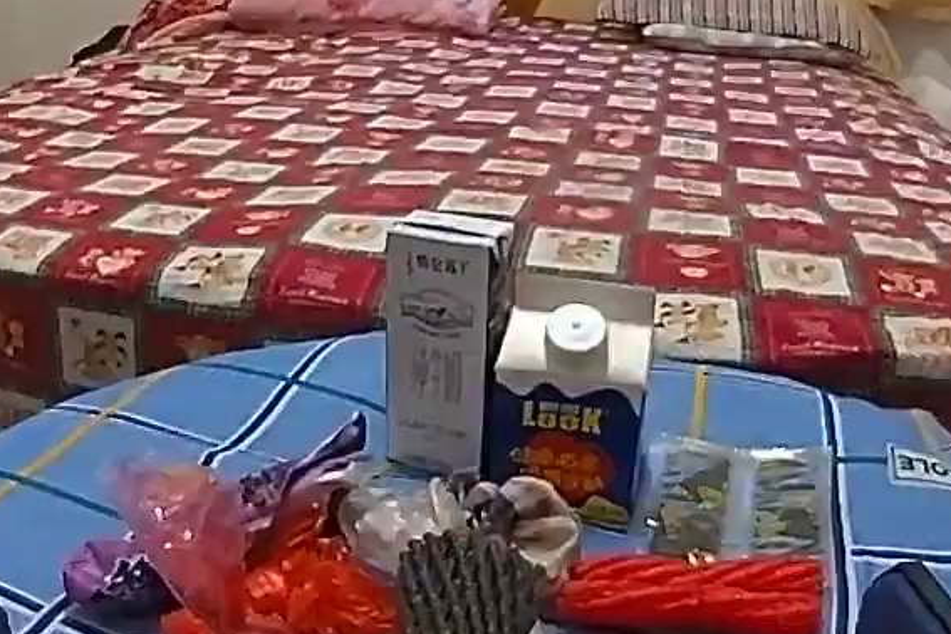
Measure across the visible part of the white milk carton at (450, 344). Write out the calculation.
Physical size: about 5.2 cm
Endpoints: (388, 338), (490, 348)
Apparent size = sqrt((490 - 388)^2 + (348 - 338)^2) = 102 px
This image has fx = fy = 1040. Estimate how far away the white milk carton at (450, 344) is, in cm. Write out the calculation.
Depth = focal length * physical size / apparent size = 1040 * 5.2 / 102 = 53.0 cm
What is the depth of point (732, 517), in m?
0.48
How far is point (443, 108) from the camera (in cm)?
150.3
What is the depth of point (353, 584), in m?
0.38
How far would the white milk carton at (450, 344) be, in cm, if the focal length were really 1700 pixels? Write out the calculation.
Depth = focal length * physical size / apparent size = 1700 * 5.2 / 102 = 86.7 cm
